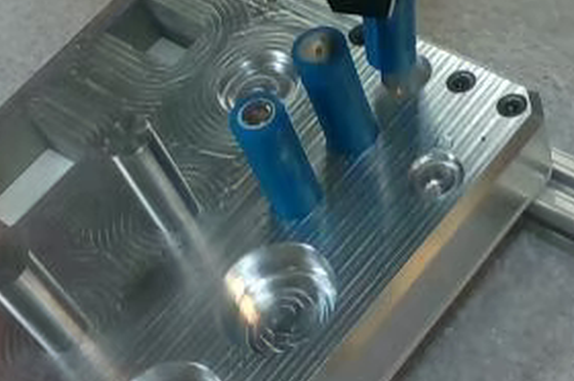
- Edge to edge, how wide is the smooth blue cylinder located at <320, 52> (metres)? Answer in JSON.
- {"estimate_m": 0.017}
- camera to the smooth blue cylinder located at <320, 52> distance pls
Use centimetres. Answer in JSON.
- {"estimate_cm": 39.6}
